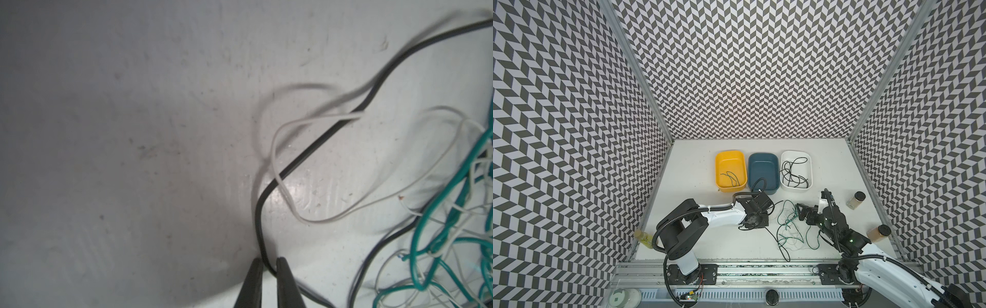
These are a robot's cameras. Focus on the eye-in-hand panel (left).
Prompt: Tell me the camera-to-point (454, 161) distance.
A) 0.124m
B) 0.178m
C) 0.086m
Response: A

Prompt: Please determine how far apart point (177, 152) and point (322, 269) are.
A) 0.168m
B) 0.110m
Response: B

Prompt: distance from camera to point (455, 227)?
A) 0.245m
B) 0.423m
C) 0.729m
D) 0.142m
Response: D

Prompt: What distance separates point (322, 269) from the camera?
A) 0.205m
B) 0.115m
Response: B

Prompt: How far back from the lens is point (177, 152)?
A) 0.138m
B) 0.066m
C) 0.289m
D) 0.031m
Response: B

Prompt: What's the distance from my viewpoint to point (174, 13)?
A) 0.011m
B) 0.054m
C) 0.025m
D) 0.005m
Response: B

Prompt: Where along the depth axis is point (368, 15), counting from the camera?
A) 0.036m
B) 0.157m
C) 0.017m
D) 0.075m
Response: D

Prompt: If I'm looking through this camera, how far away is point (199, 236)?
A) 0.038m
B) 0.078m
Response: B

